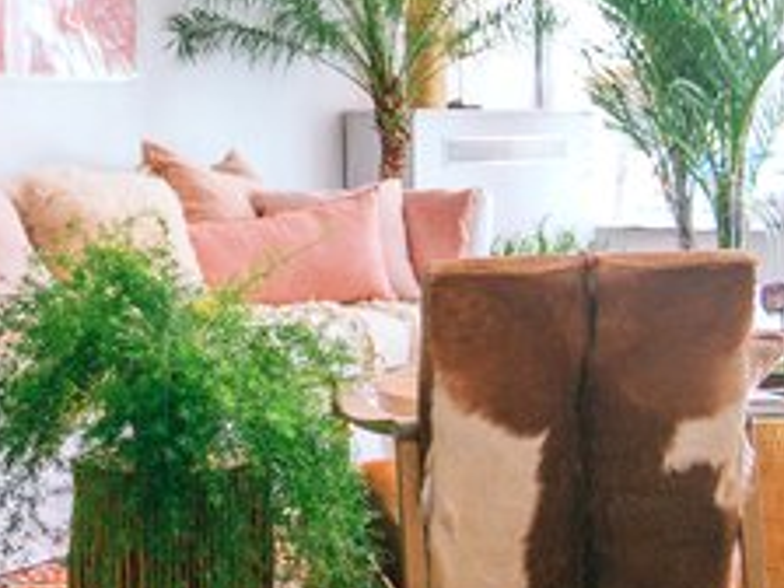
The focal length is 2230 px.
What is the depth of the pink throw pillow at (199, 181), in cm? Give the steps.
Opposite edges: (142, 166), (253, 204)
Physical size: about 36.3 cm
Size in the image = sqrt((253 - 142)^2 + (204 - 166)^2) = 117 px
Depth = focal length * physical size / size in the image = 2230 * 36.3 / 117 = 691.9 cm
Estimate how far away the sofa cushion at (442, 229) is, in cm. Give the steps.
Opposite edges: (419, 190), (419, 282)
Physical size: about 30.2 cm
Size in the image = 282 - 190 = 92 px
Depth = focal length * physical size / size in the image = 2230 * 30.2 / 92 = 732.0 cm
